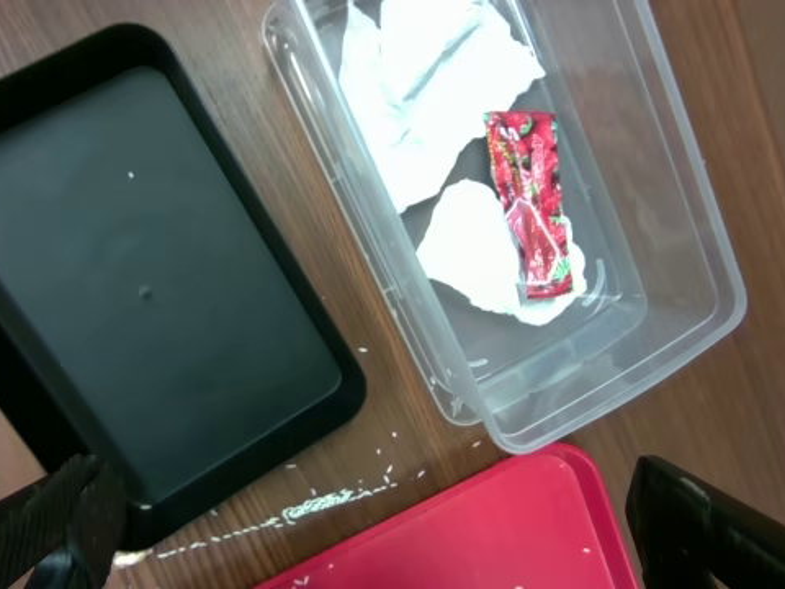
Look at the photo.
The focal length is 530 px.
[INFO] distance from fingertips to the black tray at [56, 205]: 319 millimetres.
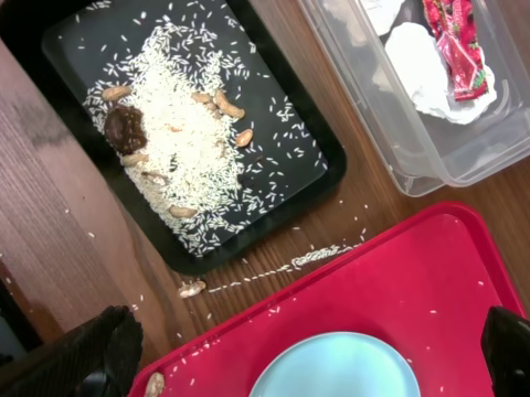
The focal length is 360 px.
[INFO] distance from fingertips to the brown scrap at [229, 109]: 288 millimetres.
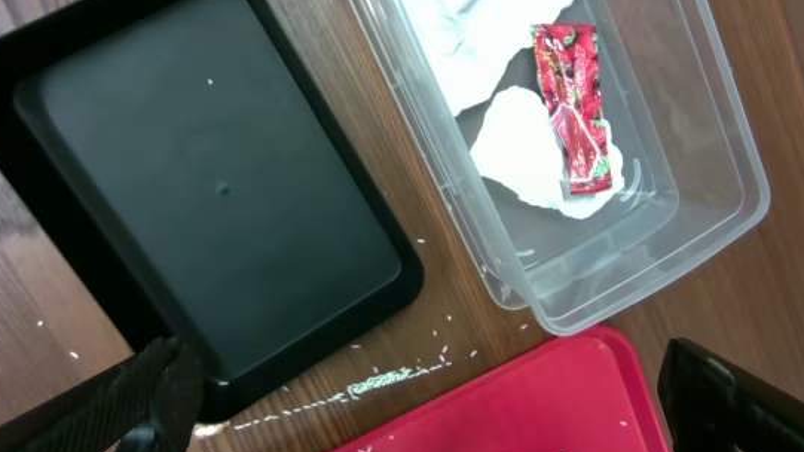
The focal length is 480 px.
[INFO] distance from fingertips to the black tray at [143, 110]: 318 millimetres.
